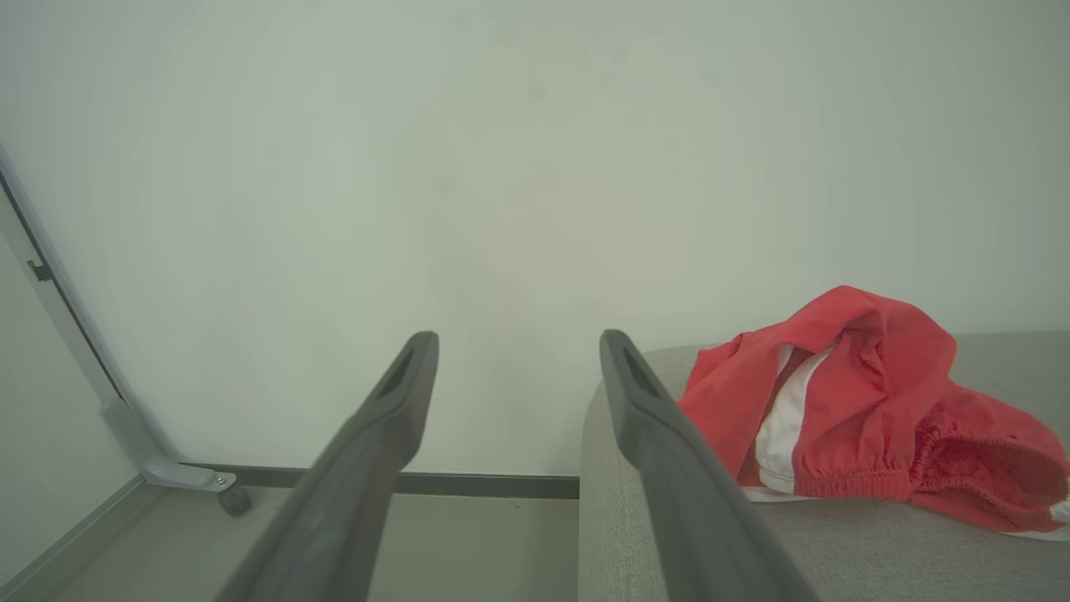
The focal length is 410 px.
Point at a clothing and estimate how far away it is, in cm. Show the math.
Location: (826, 406)
Endpoints: (871, 496), (897, 301)
Size in the image = √((897 - 871)² + (496 - 301)²) = 197 px
True size ≈ 11.4 cm
Distance from the camera = focal length × true size / size in the image = 410 × 11.4 / 197 = 23.7 cm
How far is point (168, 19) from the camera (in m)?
0.457
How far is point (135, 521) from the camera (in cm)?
75.1
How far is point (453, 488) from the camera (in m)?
0.740
